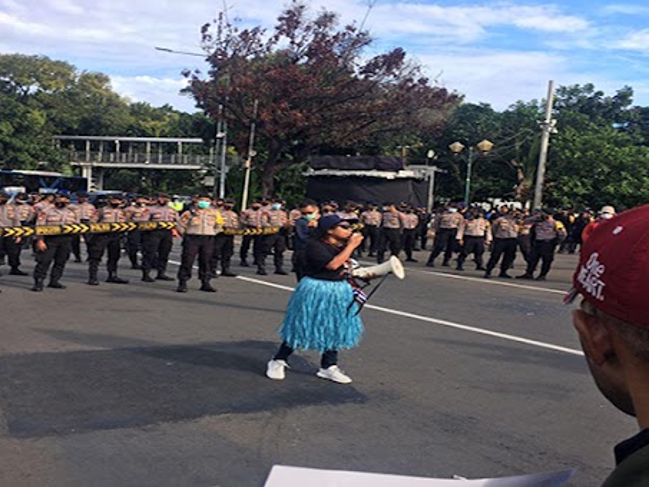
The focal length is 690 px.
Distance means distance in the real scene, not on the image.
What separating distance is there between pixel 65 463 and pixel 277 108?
68.9 ft

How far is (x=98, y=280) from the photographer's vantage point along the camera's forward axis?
12.2 metres

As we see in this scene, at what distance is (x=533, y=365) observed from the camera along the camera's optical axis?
23.0 ft

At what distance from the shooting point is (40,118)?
4760cm

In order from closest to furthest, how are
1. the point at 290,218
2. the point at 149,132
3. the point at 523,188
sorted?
the point at 290,218
the point at 523,188
the point at 149,132

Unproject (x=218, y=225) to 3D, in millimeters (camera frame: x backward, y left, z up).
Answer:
(-12019, 1859, 314)

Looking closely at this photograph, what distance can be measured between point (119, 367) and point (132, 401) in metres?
1.07

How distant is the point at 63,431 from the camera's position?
452cm

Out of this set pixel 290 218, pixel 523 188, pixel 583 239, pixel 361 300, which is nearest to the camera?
pixel 583 239

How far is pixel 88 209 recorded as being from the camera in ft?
44.9

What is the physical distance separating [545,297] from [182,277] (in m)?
6.56

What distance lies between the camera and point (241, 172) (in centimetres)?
3051

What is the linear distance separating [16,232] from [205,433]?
7559 mm

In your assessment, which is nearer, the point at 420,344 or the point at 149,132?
the point at 420,344

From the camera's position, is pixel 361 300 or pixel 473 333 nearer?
pixel 361 300

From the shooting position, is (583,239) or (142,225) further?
(142,225)

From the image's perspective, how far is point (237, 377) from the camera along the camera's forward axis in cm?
605

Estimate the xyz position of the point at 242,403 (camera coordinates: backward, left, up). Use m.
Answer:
(-5.34, 0.64, -1.24)

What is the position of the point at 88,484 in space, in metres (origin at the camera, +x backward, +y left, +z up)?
(-3.75, 1.30, -1.32)

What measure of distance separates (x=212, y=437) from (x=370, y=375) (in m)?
2.10

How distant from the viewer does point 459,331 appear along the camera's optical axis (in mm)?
8645

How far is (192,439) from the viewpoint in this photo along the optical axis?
4514 millimetres

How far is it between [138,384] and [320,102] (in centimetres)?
2022
